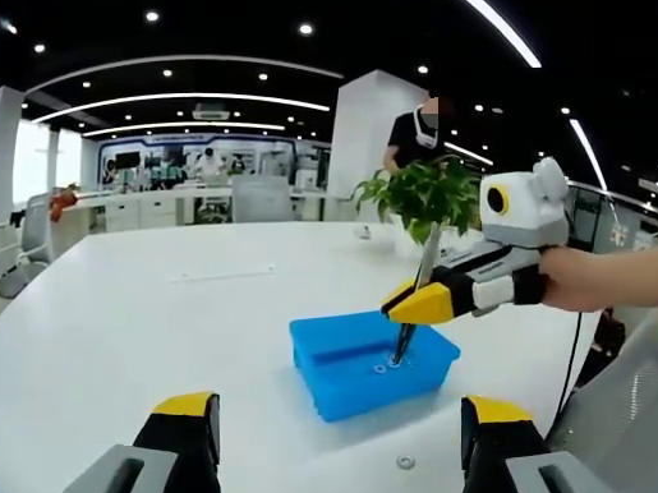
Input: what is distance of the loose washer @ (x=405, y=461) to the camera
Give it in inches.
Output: Roughly 6.7 in.
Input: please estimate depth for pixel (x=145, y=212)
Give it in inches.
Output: Roughly 80.7 in.
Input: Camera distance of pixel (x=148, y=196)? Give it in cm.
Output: Roughly 205.2 cm.
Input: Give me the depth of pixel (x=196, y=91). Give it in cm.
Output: Roughly 353.6 cm.
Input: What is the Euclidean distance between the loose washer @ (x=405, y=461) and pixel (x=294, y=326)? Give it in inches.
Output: Roughly 7.3 in.
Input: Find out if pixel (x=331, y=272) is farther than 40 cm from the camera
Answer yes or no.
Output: Yes.
